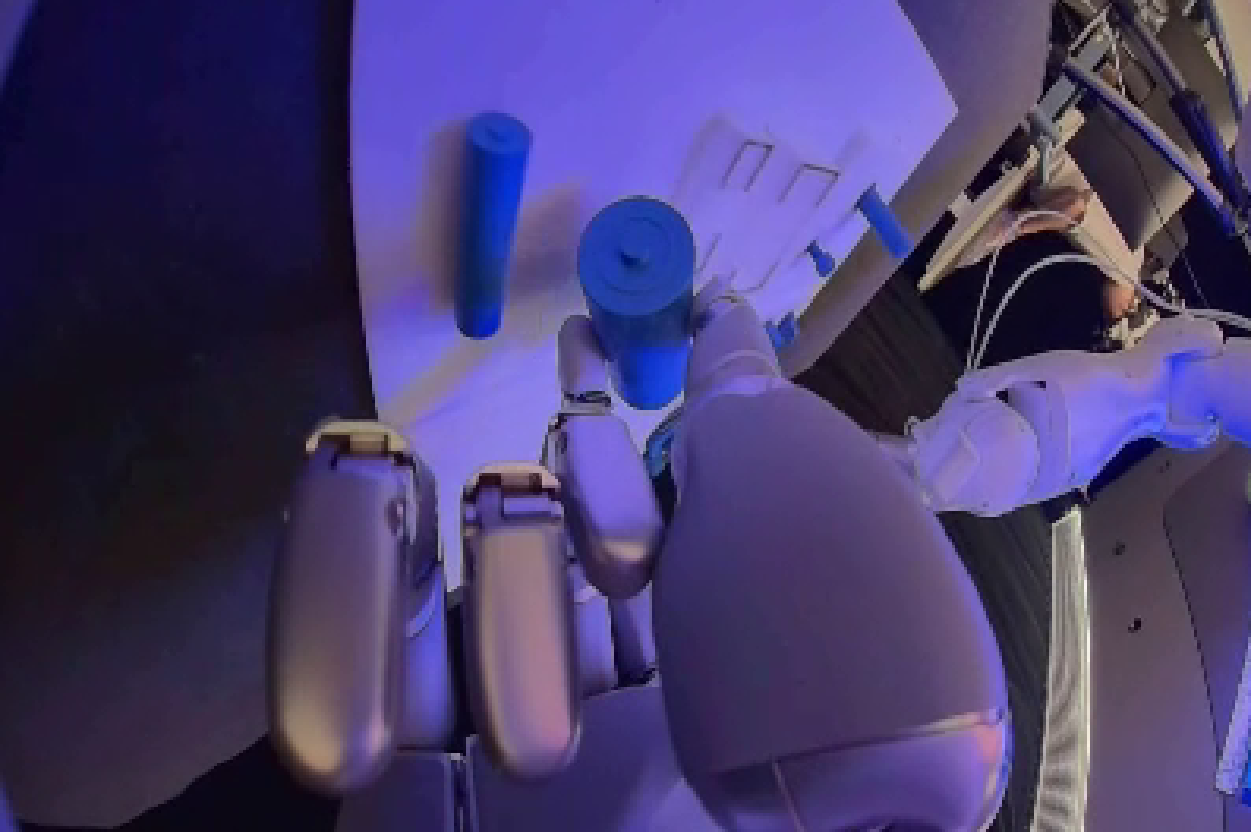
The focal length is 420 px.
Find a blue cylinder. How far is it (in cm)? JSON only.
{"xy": [496, 143], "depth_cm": 7.5}
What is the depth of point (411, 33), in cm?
5.5
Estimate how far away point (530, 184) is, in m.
0.103
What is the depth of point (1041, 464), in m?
0.296
